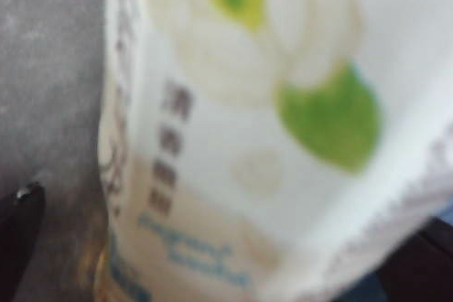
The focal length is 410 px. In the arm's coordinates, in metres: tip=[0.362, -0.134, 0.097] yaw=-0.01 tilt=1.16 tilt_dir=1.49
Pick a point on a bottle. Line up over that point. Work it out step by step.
Bottle: pixel (266, 101)
Where the gripper would land: (202, 191)
Offset right in the picture ≈ 0.014 m
Offset up in the picture ≈ 0.011 m
Picture right, in the arm's axes = (cos(yaw), sin(yaw)) = (cos(-0.01), sin(-0.01)) = (1.000, -0.010)
Picture up, in the arm's axes = (-sin(yaw), cos(yaw)) = (0.010, 1.000)
Move = offset right × picture right + offset up × picture up = 0.014 × (1.000, -0.010) + 0.011 × (0.010, 1.000) = (0.014, 0.011) m
Goal = tip + move = (0.362, -0.134) + (0.014, 0.011) = (0.376, -0.123) m
Length of the move = √(0.014² + 0.011²) = 0.018 m
Lined up already (within 0.02 m)? 0.018 < 0.02, so yes
